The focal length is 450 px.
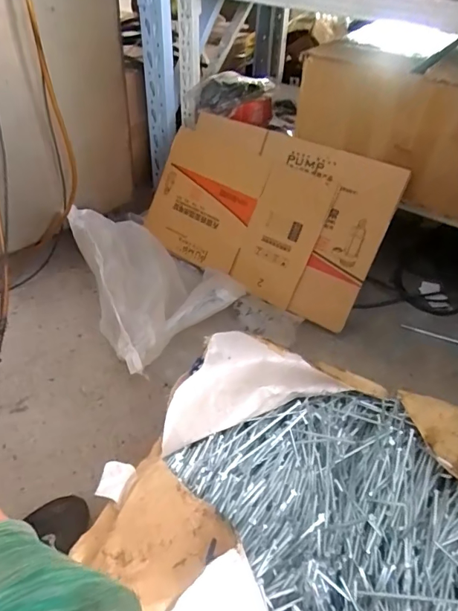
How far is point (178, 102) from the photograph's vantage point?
132.9 cm

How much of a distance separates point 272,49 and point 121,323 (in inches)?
46.62

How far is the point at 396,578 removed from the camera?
0.565 m

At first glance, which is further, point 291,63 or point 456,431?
point 291,63

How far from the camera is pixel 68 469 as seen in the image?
0.791m

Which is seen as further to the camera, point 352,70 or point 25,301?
point 25,301

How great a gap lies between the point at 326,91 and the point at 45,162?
27.30 inches

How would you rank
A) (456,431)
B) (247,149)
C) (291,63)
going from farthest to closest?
(291,63)
(247,149)
(456,431)

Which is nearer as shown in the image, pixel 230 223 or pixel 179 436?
pixel 179 436

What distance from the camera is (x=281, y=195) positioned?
3.503 feet

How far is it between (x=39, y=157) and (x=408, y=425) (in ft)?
3.381

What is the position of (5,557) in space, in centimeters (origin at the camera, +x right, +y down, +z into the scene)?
(-9.9, 11.2, 19.8)

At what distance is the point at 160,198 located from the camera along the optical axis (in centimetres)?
123.7

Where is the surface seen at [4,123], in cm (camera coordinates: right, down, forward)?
(-52.9, -42.7, 105.2)

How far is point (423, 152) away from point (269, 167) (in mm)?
341

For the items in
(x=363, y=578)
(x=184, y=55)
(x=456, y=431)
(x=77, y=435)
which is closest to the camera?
(x=363, y=578)

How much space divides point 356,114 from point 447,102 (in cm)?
17.6

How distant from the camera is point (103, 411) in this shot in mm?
867

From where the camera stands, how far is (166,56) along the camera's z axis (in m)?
1.232

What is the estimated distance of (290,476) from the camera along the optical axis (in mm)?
658

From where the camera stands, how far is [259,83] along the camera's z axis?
47.80 inches

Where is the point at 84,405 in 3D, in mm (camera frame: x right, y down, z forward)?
(-284, 196, 879)

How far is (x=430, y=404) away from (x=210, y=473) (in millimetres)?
364
